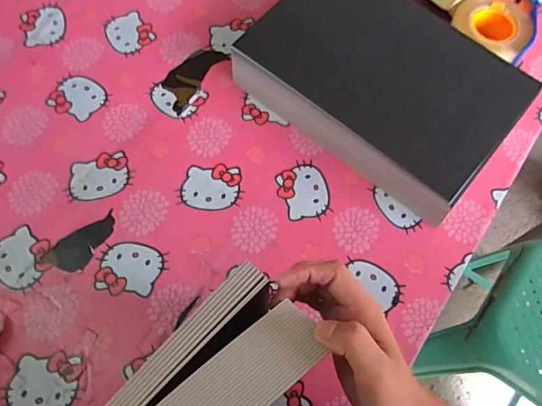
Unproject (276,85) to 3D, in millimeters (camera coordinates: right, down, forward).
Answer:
(9, -168, 631)

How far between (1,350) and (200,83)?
46.3 cm

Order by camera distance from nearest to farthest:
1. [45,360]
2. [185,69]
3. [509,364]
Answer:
1. [45,360]
2. [185,69]
3. [509,364]

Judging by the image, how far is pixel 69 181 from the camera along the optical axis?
60.7cm

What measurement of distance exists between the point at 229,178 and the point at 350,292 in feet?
1.195

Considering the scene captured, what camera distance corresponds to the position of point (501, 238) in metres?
1.593

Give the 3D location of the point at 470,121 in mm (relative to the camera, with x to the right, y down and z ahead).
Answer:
(276, -110, 592)

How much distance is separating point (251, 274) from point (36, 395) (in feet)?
1.210

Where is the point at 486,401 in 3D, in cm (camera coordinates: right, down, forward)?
(69.7, 64.5, 131.1)

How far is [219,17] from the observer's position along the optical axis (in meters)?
0.754

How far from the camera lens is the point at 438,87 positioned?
1.987 ft

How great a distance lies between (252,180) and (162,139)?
150 mm

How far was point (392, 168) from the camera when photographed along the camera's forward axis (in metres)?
0.574

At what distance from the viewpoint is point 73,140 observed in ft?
2.096

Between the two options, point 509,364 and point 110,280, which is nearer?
point 110,280

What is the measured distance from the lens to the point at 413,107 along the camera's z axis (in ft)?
1.962

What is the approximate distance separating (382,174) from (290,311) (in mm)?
363

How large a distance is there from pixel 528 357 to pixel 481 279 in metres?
0.581

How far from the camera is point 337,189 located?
61.2 centimetres

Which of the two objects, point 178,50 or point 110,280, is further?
point 178,50

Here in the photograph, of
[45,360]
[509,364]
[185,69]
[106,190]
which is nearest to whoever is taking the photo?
[45,360]

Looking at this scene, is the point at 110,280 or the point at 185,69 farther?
the point at 185,69

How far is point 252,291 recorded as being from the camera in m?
0.290
